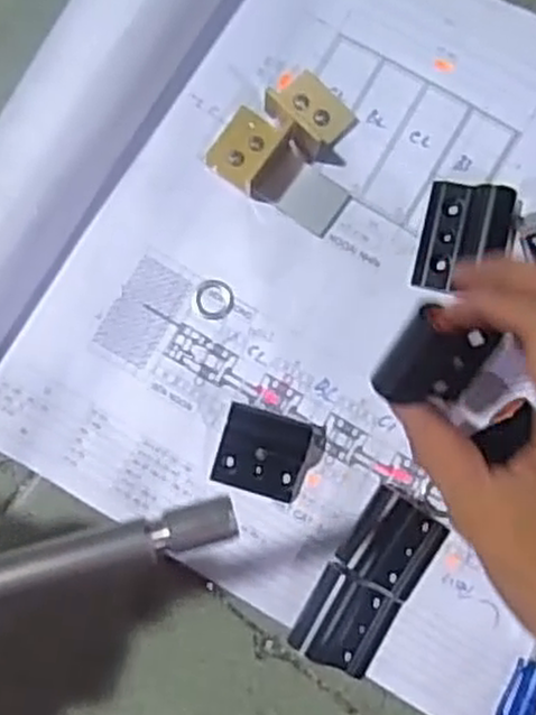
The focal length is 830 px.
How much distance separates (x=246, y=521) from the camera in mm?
398

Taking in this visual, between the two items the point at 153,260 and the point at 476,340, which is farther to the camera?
the point at 153,260

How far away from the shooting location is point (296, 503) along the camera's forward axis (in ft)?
1.321

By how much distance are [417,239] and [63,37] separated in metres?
0.190

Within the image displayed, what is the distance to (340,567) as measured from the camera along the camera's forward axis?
38.7 cm

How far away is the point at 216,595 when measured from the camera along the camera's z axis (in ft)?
1.327

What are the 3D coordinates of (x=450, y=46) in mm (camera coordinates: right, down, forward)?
(90, -154, 408)

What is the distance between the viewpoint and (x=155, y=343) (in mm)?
401

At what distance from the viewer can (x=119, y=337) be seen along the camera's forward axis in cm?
39.8

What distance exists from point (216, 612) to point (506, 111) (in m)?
0.280

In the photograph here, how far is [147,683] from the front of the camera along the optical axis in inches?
15.82

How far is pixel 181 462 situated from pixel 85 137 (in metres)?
0.158

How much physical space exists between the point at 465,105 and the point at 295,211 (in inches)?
3.90

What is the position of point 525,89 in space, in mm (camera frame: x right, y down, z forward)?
(126, -132, 408)

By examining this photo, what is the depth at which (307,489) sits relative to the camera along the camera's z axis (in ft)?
1.325

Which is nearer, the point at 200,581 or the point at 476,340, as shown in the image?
the point at 476,340

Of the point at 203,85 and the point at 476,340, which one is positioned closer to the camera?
the point at 476,340

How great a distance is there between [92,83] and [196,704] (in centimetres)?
29.1

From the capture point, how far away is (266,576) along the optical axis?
1.307 ft

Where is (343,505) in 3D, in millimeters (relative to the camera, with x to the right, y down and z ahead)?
(36, 70, 404)
